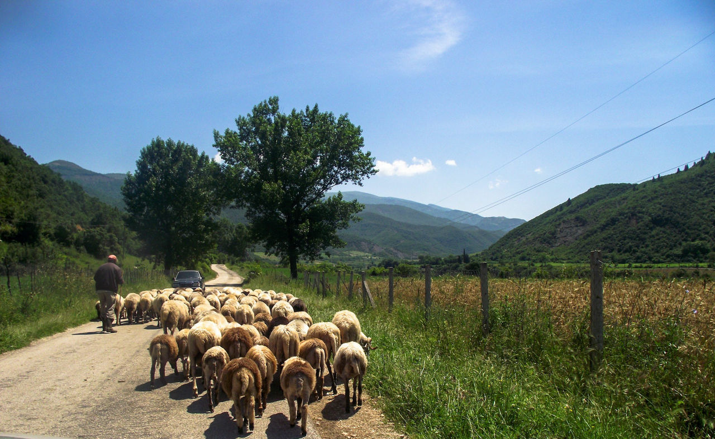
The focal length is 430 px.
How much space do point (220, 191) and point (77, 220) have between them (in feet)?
183

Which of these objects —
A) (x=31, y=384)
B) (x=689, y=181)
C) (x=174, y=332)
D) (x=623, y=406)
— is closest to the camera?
(x=623, y=406)

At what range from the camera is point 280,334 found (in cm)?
696

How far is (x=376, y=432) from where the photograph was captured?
198 inches

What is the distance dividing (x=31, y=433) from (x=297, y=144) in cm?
3058

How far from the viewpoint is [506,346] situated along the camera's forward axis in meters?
6.59

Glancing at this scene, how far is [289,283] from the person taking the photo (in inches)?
1100

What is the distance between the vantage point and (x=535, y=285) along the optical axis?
789cm

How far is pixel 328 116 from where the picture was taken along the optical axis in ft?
120

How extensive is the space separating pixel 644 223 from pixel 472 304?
1750 cm

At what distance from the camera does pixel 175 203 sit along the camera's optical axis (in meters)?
46.8

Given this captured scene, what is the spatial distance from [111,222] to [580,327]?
87.6 meters

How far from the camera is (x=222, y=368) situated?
6.15 m

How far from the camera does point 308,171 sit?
33844 mm

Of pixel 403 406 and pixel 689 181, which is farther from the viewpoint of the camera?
pixel 689 181

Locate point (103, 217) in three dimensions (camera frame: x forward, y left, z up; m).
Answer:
(78.38, 46.77, 0.36)

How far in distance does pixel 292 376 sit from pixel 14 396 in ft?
13.9

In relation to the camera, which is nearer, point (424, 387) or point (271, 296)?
point (424, 387)

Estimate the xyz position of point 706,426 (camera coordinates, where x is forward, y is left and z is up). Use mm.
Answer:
(4152, -3410, -2026)

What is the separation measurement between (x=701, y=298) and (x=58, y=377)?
392 inches

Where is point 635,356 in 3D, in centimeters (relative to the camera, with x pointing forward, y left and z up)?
(508, -332, -163)

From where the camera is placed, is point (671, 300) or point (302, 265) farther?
point (302, 265)

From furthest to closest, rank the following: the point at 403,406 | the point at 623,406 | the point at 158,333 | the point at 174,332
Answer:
the point at 158,333 → the point at 174,332 → the point at 403,406 → the point at 623,406
